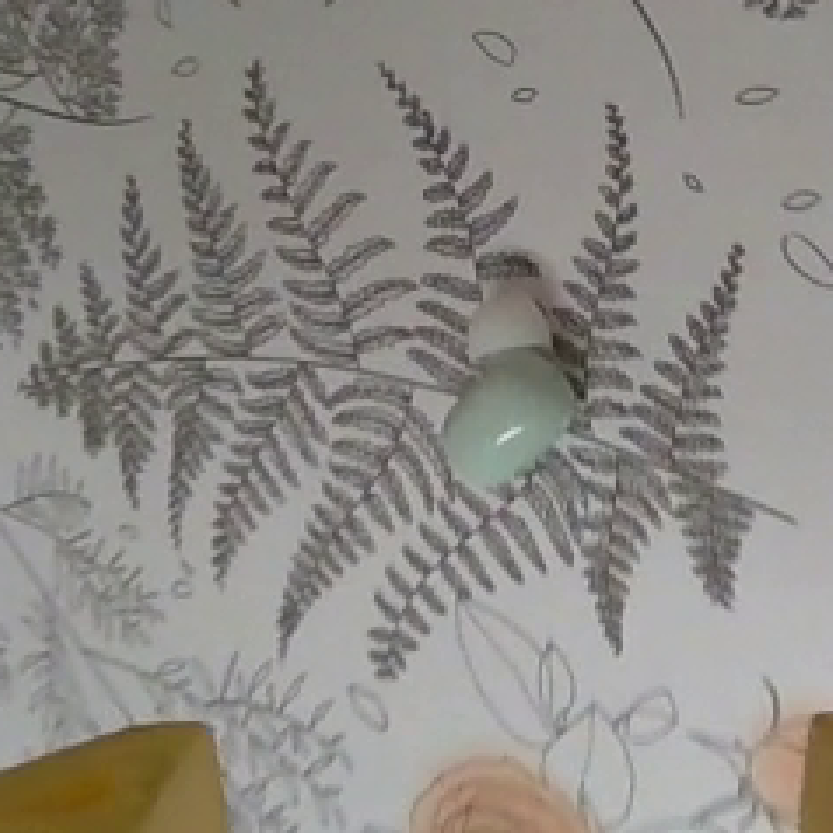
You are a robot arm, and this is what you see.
| camera depth of the earbud | 20 centimetres |
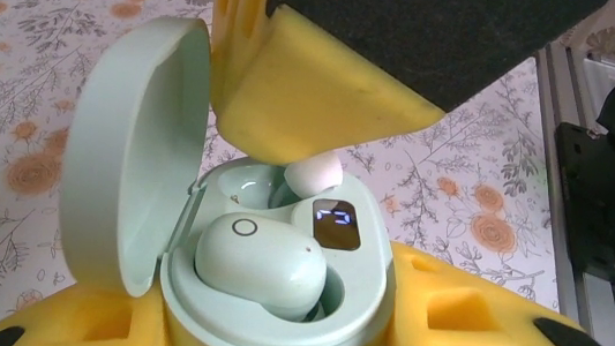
| camera depth of the earbud at (x=260, y=260) | 7 centimetres |
